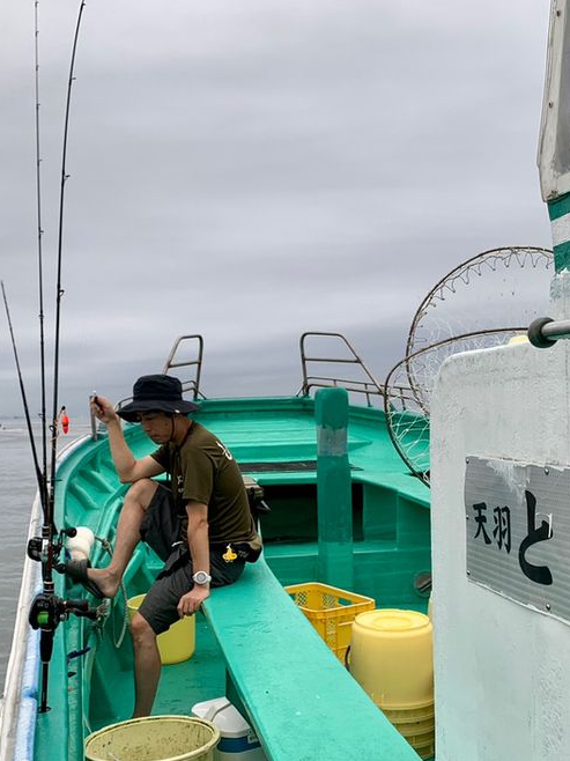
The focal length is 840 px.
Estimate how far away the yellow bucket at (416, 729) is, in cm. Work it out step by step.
Endpoints: (393, 726), (433, 720)
True size ~ 21.4 cm
Apparent size = sqrt((433 - 393)**2 + (726 - 720)**2) = 40 px
Distance = focal length * true size / apparent size = 840 * 21.4 / 40 = 449.4 cm
